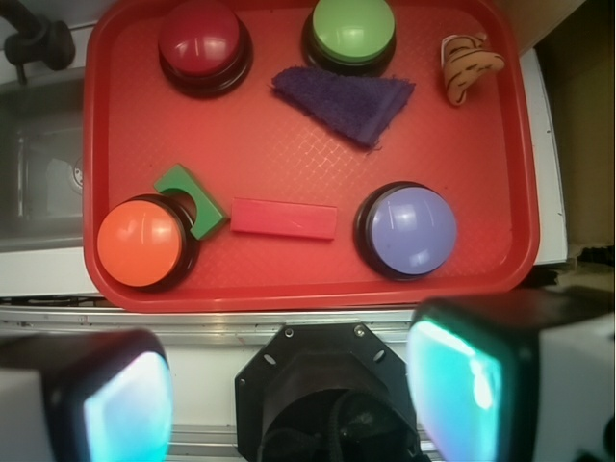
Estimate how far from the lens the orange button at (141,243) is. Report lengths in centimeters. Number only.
25.1
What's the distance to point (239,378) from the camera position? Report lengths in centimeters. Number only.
27.3
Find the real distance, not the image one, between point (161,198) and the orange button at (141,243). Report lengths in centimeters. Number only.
4.1
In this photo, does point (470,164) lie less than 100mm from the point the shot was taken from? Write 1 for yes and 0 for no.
0
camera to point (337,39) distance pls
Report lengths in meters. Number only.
0.260
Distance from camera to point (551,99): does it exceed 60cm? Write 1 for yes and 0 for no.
0
